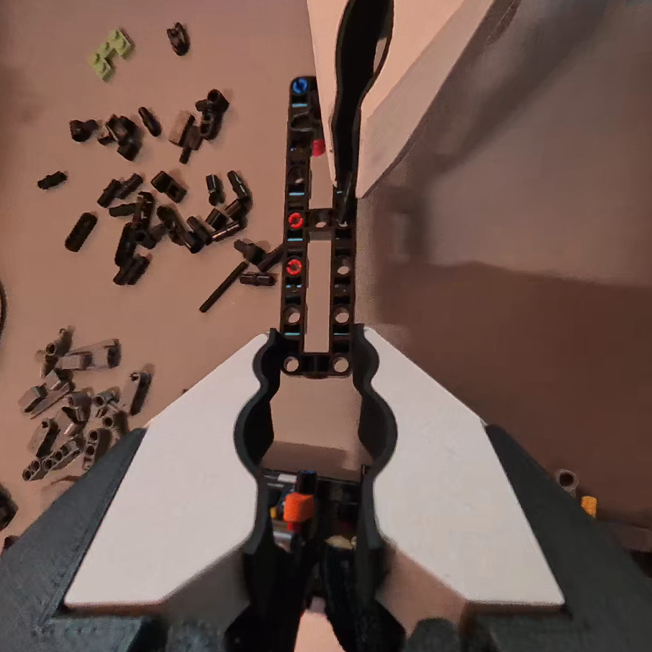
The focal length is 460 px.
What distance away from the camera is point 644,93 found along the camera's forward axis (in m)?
0.186

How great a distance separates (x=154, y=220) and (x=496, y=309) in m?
0.175

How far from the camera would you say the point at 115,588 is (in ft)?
0.195

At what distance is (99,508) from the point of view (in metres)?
0.072

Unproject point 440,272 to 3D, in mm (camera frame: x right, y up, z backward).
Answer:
(47, 20, -198)

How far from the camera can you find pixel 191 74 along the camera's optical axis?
254 millimetres

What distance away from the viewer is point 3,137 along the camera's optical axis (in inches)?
11.48

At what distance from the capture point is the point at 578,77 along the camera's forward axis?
0.195 m

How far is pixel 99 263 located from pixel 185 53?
0.117 m

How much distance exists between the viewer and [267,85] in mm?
239

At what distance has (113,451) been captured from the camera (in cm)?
8.5

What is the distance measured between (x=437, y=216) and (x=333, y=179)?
0.220 feet

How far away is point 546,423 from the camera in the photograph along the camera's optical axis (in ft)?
0.574

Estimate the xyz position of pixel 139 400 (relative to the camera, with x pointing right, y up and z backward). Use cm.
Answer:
(-9.6, -4.0, -23.2)

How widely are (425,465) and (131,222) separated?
21.6 cm

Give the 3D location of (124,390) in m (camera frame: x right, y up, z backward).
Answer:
(-0.101, -0.034, -0.227)
